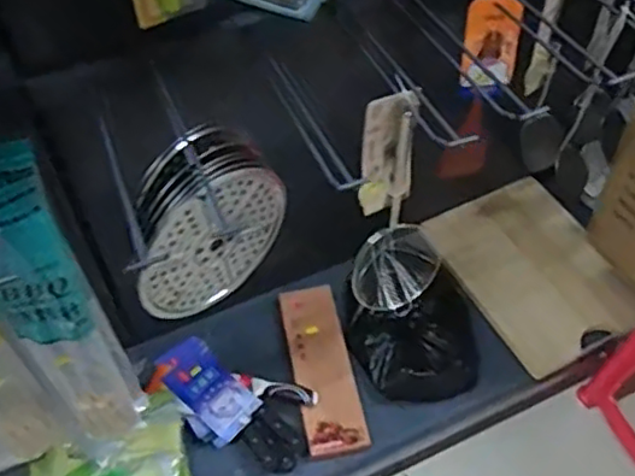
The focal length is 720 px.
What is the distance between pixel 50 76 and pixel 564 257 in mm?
1062

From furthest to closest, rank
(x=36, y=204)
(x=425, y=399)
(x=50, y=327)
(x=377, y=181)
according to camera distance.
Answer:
(x=425, y=399) → (x=377, y=181) → (x=50, y=327) → (x=36, y=204)

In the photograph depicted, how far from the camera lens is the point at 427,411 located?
4.302 feet

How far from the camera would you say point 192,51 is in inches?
38.26

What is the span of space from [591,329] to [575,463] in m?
0.251

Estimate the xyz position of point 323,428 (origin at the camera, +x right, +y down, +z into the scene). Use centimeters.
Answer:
(0.9, 32.6, 128.6)

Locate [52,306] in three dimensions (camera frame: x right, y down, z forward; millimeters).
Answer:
(-299, 76, 812)

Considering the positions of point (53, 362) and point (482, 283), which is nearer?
point (53, 362)

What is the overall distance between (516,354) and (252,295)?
1.701ft

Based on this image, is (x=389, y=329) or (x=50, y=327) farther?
(x=389, y=329)

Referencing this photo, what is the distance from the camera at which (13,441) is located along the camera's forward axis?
0.994 m

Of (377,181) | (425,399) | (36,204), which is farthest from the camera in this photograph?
(425,399)

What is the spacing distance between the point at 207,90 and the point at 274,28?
0.145 m

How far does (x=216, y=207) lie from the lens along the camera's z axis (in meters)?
0.818

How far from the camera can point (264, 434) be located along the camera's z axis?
4.225 ft

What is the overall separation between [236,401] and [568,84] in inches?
31.29

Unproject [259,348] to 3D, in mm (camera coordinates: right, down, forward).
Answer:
(-112, 209, 1398)

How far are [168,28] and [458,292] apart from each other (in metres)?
0.785

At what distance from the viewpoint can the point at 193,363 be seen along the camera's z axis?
138.6 cm

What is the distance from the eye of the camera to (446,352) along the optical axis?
1.350 metres

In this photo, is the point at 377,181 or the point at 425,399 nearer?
the point at 377,181

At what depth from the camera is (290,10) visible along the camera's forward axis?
2.799 ft

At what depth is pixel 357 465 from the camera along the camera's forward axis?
1.283m
